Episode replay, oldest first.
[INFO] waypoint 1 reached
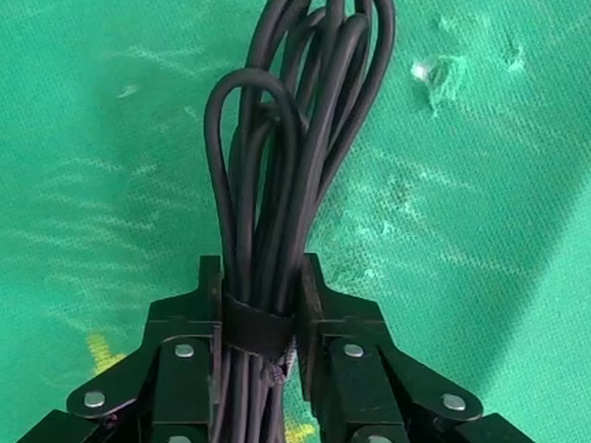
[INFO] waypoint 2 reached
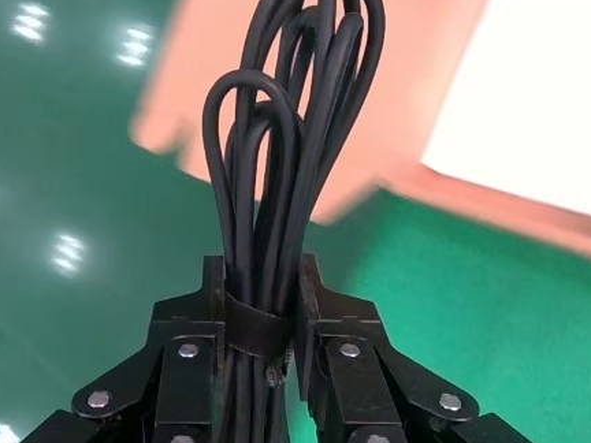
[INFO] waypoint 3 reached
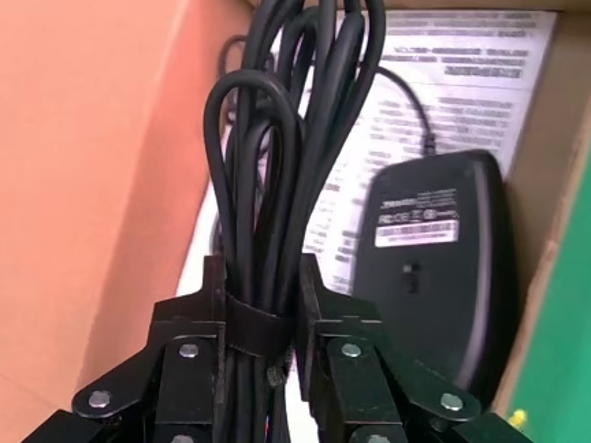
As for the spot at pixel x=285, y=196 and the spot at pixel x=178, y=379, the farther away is the spot at pixel x=285, y=196.
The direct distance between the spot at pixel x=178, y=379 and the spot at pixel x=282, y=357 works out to 4.8cm.
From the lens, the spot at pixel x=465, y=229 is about 23.1cm away.
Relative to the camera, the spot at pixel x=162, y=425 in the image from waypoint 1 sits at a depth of 9.2cm.
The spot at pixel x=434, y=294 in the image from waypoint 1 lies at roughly 17.7cm from the camera.
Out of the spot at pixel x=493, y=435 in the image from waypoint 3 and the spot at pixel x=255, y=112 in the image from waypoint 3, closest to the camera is the spot at pixel x=493, y=435 in the image from waypoint 3.
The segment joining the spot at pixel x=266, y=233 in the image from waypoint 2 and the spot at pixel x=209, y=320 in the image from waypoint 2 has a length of 2.9cm.
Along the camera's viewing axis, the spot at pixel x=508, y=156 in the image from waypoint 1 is 16.7cm out.
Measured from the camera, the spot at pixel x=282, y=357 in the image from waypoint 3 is 14.8cm away.
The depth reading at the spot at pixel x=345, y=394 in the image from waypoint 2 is 10.4cm.
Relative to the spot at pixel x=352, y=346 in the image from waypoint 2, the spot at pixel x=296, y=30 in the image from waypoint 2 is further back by 2.6cm.
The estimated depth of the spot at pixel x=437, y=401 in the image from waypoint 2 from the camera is 10.8cm.
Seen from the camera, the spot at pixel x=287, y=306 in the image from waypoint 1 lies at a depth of 14.9cm.
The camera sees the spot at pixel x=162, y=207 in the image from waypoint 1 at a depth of 16.3cm.
